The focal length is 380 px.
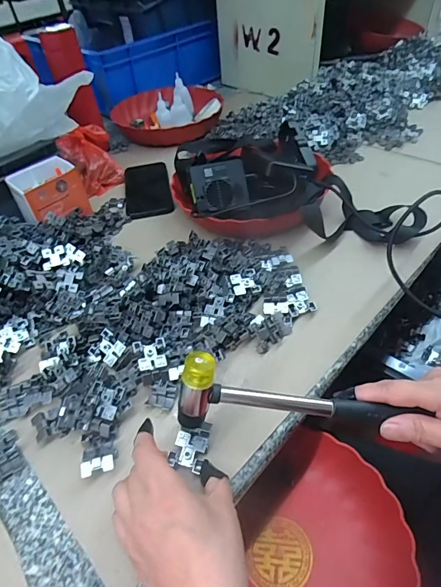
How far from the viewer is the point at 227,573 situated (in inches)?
9.29

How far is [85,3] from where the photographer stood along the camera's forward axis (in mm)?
1000

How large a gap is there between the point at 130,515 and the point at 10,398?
0.20 m

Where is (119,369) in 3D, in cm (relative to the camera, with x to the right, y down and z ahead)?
(-10.7, 8.2, 40.2)

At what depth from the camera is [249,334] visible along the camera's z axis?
410 millimetres

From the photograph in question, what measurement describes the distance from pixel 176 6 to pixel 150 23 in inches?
2.95

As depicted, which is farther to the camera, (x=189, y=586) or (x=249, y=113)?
(x=249, y=113)

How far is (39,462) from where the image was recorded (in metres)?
0.35

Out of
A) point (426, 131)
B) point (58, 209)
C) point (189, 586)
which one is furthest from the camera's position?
point (426, 131)

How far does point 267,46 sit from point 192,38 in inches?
8.27

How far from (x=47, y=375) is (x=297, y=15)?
876 mm

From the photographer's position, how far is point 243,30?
3.084ft

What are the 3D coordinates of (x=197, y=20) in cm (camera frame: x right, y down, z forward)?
(-5.8, -70.1, 96.8)

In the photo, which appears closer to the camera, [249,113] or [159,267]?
[159,267]

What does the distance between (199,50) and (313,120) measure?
0.47 metres

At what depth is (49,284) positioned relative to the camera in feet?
1.57

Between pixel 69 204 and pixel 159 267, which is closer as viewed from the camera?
pixel 159 267

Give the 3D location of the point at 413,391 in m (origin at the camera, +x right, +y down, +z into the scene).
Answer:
(0.145, 0.074, 0.283)

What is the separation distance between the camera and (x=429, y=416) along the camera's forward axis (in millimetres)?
283

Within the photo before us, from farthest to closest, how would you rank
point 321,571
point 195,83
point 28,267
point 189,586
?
point 195,83
point 28,267
point 321,571
point 189,586

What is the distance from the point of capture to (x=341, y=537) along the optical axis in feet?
1.31

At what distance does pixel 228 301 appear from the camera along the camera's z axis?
441mm

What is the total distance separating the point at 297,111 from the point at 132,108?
0.41 m
